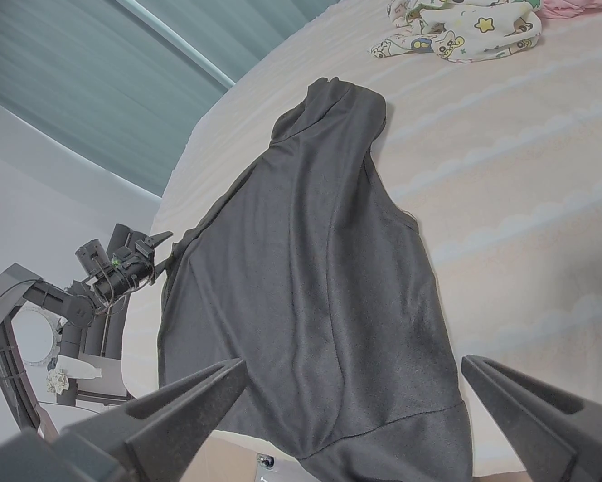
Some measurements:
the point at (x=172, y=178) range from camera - 113.3 centimeters
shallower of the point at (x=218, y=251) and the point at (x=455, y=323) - The point at (x=455, y=323)
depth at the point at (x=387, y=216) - 20.6 centimeters
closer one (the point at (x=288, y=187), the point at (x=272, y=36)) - The point at (x=288, y=187)
